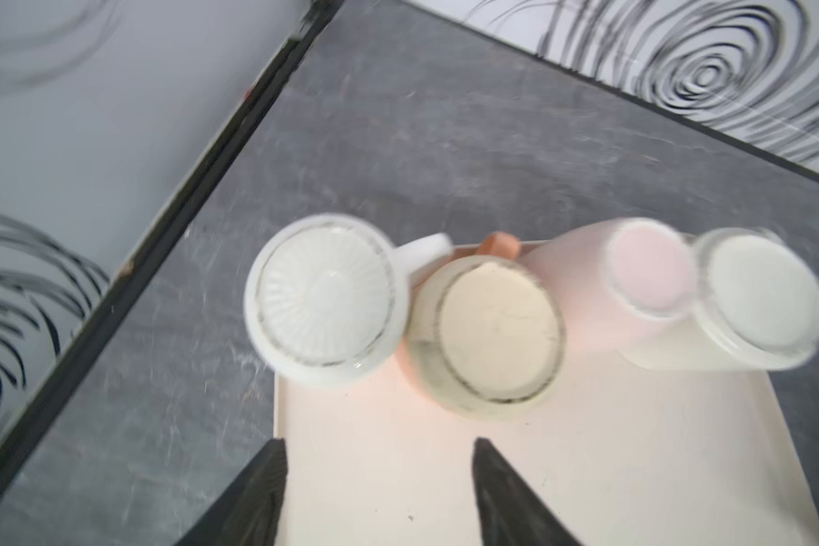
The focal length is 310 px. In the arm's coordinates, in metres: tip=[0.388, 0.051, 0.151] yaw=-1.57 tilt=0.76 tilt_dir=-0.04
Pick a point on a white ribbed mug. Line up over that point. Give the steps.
White ribbed mug: pixel (323, 303)
Going straight down, the gripper lands at: (368, 407)
Gap right in the image: about -0.026 m
Gap up in the image: about 0.057 m
Image right, in the arm's axes = (cos(yaw), sin(yaw)) = (cos(-1.57), sin(-1.57)) = (0.001, -1.000)
Image up, in the arm's axes = (-sin(yaw), cos(yaw)) = (1.000, 0.001)
Move = gap right * image right + gap up * image up = -0.026 * (0.001, -1.000) + 0.057 * (1.000, 0.001) = (0.057, 0.026) m
Target = tip + move = (0.388, 0.051) + (0.057, 0.026) = (0.445, 0.077) m
Distance to move = sqrt(0.057^2 + 0.026^2) = 0.063 m
Lined up to begin with (within 0.02 m)? 0.063 >= 0.02, so no
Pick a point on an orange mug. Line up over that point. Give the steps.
Orange mug: pixel (484, 341)
Going straight down, the gripper lands at: (368, 407)
Gap right in the image: about 0.058 m
Gap up in the image: about 0.037 m
Image right, in the arm's axes = (cos(yaw), sin(yaw)) = (cos(-1.57), sin(-1.57)) = (0.001, -1.000)
Image up, in the arm's axes = (-sin(yaw), cos(yaw)) = (1.000, 0.001)
Move = gap right * image right + gap up * image up = 0.058 * (0.001, -1.000) + 0.037 * (1.000, 0.001) = (0.037, -0.058) m
Target = tip + move = (0.388, 0.051) + (0.037, -0.058) = (0.425, -0.007) m
Distance to move = sqrt(0.037^2 + (-0.058)^2) = 0.069 m
Lined up to begin with (within 0.02 m)? 0.069 >= 0.02, so no
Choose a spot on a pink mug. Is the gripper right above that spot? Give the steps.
Pink mug: pixel (645, 275)
Going straight down, the gripper lands at: (368, 407)
Gap right in the image: about 0.142 m
Gap up in the image: about 0.068 m
Image right, in the arm's axes = (cos(yaw), sin(yaw)) = (cos(-1.57), sin(-1.57)) = (0.001, -1.000)
Image up, in the arm's axes = (-sin(yaw), cos(yaw)) = (1.000, 0.001)
Move = gap right * image right + gap up * image up = 0.142 * (0.001, -1.000) + 0.068 * (1.000, 0.001) = (0.068, -0.142) m
Target = tip + move = (0.388, 0.051) + (0.068, -0.142) = (0.456, -0.091) m
Distance to move = sqrt(0.068^2 + (-0.142)^2) = 0.157 m
Lined up (within 0.02 m)? 0.157 >= 0.02, so no
